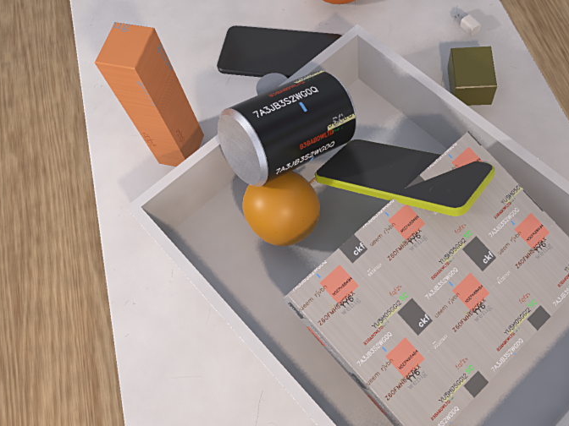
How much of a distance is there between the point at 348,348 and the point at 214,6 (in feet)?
1.602

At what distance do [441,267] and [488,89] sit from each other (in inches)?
9.34

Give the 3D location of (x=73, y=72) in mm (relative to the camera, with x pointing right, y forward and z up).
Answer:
(-623, 1773, 416)

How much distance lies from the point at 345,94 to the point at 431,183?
0.377 feet

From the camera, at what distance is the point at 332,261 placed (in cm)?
47.2

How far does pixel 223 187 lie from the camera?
0.629 m

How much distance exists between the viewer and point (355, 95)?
2.168 ft

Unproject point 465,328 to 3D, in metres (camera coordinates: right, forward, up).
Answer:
(0.146, 0.469, -0.093)

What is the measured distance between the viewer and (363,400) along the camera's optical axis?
1.710 ft

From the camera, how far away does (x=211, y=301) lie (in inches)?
19.81

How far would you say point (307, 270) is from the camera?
22.83 inches

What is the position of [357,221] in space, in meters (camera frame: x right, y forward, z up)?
(0.074, 0.595, -0.009)

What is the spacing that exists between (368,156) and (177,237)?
0.708ft

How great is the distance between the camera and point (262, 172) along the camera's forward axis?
0.501 meters

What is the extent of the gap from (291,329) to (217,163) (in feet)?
0.585

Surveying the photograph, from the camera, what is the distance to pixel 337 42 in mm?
605

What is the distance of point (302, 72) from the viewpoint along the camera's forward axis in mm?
594
